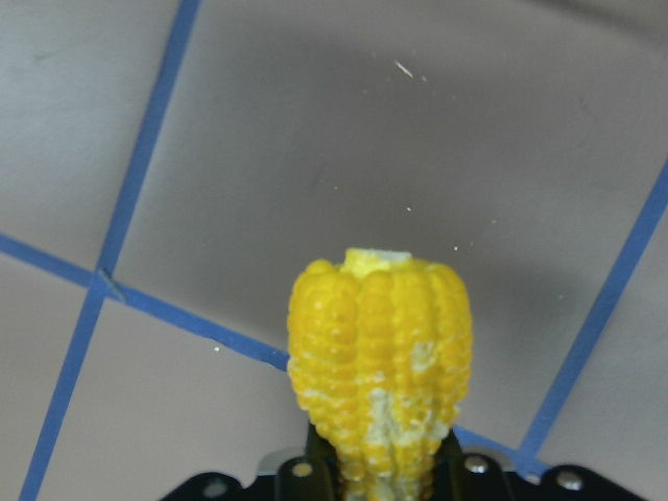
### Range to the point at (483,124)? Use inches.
8.9

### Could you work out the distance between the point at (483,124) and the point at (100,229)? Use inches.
7.6

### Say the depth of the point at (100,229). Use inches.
9.6

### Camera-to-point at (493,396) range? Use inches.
9.8

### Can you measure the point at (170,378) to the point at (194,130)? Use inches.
5.0

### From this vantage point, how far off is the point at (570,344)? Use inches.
9.5

